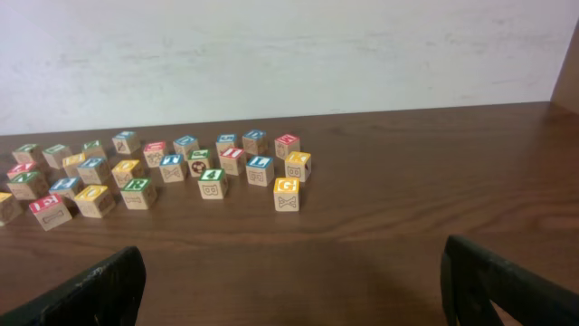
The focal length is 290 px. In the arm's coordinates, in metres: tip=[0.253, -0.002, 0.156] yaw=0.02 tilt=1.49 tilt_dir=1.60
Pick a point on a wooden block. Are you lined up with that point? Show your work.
Wooden block: pixel (49, 208)
Spot straight below the gripper: below the picture
Offset right in the picture ~ -0.301 m
Offset up in the picture ~ 0.212 m
Picture right, in the arm's axes = (cos(yaw), sin(yaw)) = (cos(0.02), sin(0.02)) = (1.000, 0.020)
Picture up, in the arm's axes = (-sin(yaw), cos(yaw)) = (-0.020, 1.000)
Move = offset right * picture right + offset up * picture up = -0.301 * (1.000, 0.020) + 0.212 * (-0.020, 1.000) = (-0.305, 0.206) m
New position = tip + move = (0.253, -0.002) + (-0.305, 0.206) = (-0.052, 0.204) m
Length of the move = sqrt((-0.305)**2 + 0.206**2) = 0.368 m
Lined up (within 0.02 m)? 0.368 >= 0.02, so no
